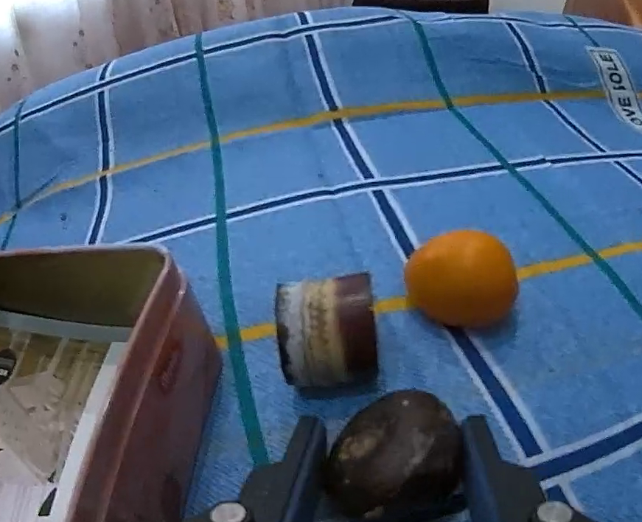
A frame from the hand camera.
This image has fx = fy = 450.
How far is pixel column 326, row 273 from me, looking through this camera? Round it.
Its depth is about 18 cm.
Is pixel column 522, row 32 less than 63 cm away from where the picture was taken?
Yep
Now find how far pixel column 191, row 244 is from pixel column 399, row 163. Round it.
It comes to 12 cm.
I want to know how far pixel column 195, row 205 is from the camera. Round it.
Close to 24 cm.
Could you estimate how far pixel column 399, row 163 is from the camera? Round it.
That's 24 cm.
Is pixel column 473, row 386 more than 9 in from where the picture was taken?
Nope
